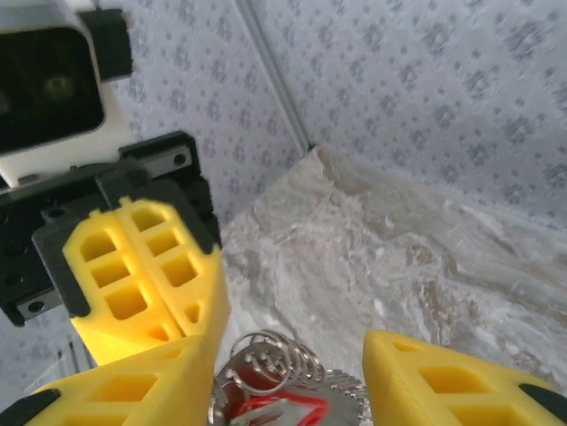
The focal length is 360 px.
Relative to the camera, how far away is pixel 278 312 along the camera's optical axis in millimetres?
649

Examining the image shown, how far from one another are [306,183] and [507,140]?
44.7cm

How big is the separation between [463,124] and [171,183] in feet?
1.826

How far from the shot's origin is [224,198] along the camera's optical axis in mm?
926

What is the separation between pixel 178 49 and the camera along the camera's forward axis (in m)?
0.723

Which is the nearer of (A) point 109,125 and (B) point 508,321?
(A) point 109,125

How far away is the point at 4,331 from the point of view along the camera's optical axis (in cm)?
72.0

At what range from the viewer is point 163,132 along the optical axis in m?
0.766

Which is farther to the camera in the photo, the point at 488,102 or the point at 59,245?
the point at 488,102

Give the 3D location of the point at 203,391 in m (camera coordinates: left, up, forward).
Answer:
(0.019, -0.044, 0.086)

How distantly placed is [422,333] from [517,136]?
0.320 m

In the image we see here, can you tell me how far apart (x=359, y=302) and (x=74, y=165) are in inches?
20.91

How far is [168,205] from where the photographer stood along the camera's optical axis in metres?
0.134

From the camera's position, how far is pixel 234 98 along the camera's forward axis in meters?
0.836

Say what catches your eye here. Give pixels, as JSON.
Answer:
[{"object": "keys", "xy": [286, 412]}]

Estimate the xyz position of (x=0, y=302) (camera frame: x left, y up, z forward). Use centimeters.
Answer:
(11.5, -3.6, 14.2)

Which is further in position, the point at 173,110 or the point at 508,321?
the point at 173,110

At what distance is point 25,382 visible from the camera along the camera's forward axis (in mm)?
786
